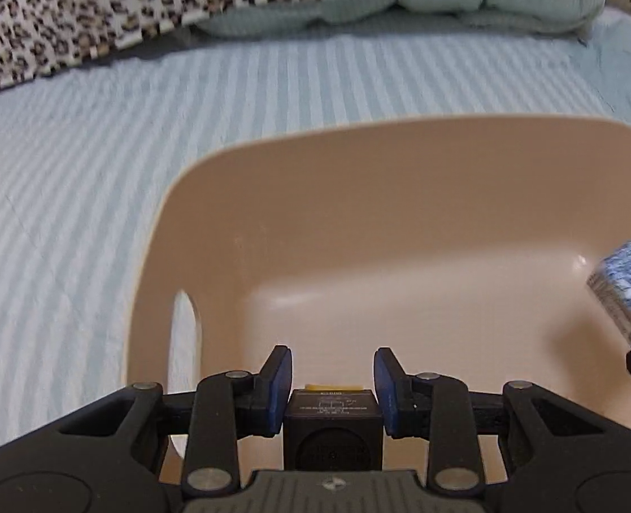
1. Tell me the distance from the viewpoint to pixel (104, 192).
Roughly 13.6 in.
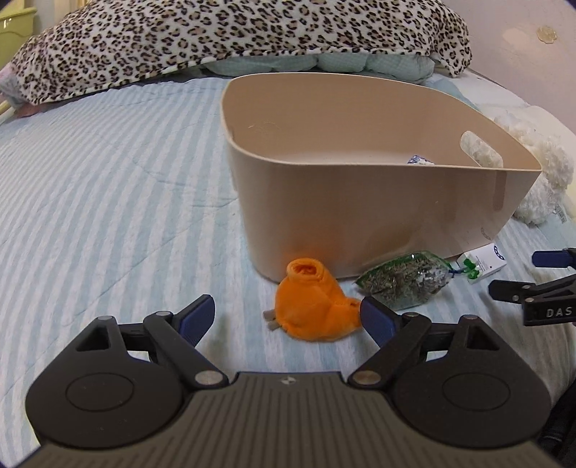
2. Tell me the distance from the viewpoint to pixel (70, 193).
Roughly 9.8 in.
